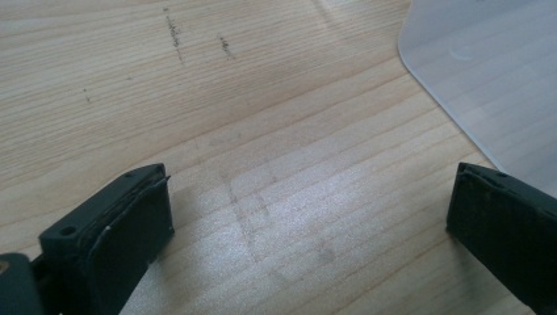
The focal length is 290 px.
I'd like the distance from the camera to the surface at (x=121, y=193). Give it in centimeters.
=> 6.6
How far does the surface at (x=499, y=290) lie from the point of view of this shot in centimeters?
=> 8.9
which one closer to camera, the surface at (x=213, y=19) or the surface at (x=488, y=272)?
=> surface at (x=488, y=272)
